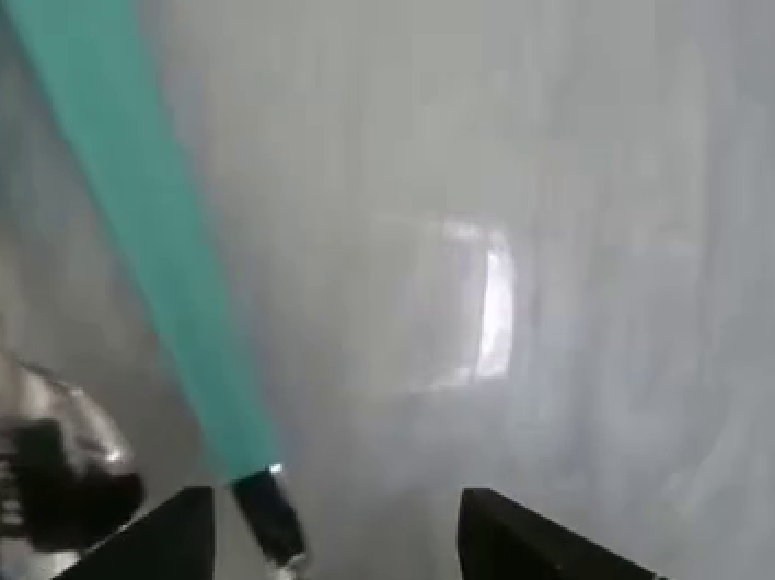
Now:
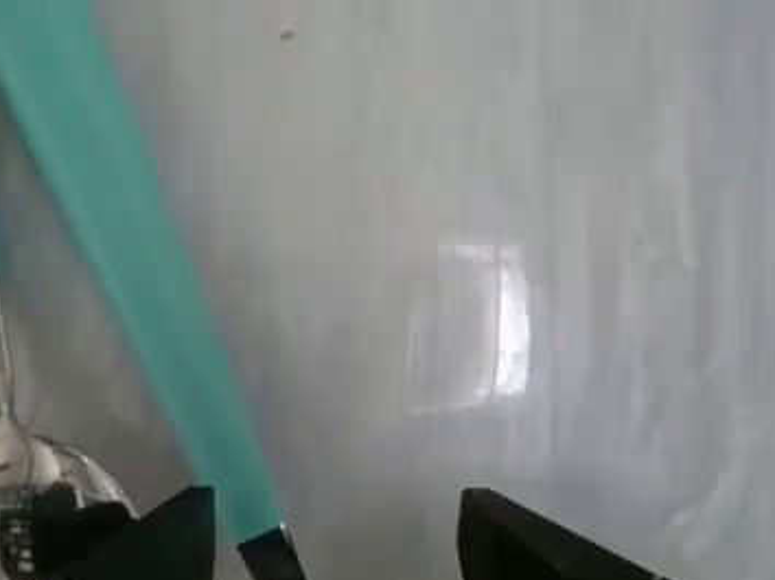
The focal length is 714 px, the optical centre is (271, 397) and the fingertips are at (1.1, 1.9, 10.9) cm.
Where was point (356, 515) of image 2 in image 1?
[351, 475]
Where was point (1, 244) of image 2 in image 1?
out of view
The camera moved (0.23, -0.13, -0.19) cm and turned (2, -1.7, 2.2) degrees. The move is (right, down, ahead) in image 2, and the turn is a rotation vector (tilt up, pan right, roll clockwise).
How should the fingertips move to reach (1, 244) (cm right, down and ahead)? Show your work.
Same point in image 1: out of view, so can't triangulate
Estimated depth ~ 12.8 cm
Right of the camera = (x - centre x) * depth / focal length = (1 - 271) * 12.8 / 714 = -4.8 cm
Down from the camera = (y - centre y) * depth / focal length = (244 - 397) * 12.8 / 714 = -2.7 cm
From the fingertips = (right, down, depth) - fingertips = (-4.8, -2.7, 12.8) - (1.1, 1.9, 10.9) = (-5.9, -4.6, 1.9) cm
Would closing now pinch that exact spot? no
